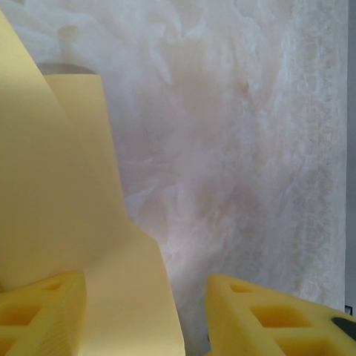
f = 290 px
Where does the paper at <22, 170> lie vertically with respect to the gripper's line of approach, according to the wrist camera in centimetres? Answer in JSON. Positive means up. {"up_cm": 3.9}
How far do I shift left or right to line up with the paper at <22, 170> in centimetres? Answer in JSON. Use signs: + is right. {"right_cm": -3.4}
